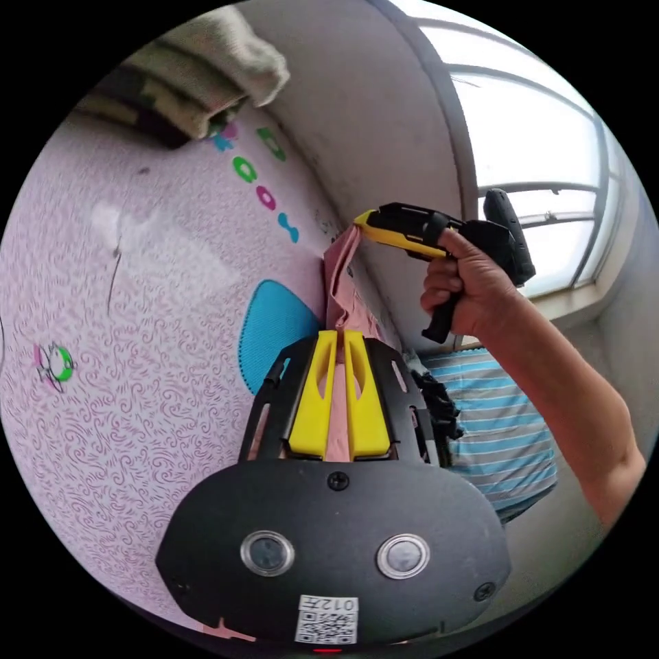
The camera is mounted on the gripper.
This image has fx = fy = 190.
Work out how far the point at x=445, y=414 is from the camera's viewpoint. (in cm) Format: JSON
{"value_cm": 91.5}
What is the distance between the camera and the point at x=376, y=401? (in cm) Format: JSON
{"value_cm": 7.8}
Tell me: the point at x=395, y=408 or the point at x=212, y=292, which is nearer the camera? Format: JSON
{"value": "point at x=395, y=408"}
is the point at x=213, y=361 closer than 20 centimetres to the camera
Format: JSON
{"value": true}
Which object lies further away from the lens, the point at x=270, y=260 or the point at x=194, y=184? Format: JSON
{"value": "point at x=270, y=260"}
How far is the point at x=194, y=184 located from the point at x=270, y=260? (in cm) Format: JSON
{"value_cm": 12.1}
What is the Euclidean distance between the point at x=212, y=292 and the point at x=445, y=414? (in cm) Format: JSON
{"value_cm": 116.3}
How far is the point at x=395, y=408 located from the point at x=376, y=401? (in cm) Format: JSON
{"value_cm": 0.9}
